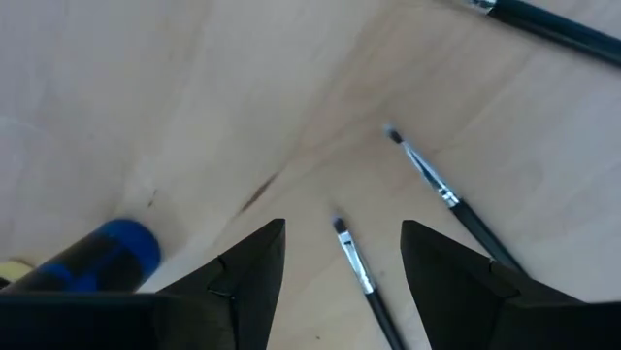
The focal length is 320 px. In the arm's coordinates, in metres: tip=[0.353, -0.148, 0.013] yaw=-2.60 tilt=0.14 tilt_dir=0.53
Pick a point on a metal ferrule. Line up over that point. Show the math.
Metal ferrule: pixel (347, 246)
Going straight down, the gripper lands at: (345, 209)
Error right in the image: about 0.003 m
Error up in the image: about -0.017 m
Image right, in the arm's axes = (cos(yaw), sin(yaw)) = (cos(-2.60), sin(-2.60)) = (-0.857, -0.516)
Image up, in the arm's axes = (-sin(yaw), cos(yaw)) = (0.516, -0.857)
Move = error right * image right + error up * image up = 0.003 * (-0.857, -0.516) + (-0.017) * (0.516, -0.857) = (-0.011, 0.013) m
New position = tip + move = (0.353, -0.148) + (-0.011, 0.013) = (0.342, -0.135) m
Length of the move = sqrt((-0.011)^2 + 0.013^2) = 0.017 m
Already lined up (within 0.02 m)? 0.017 < 0.02, so yes
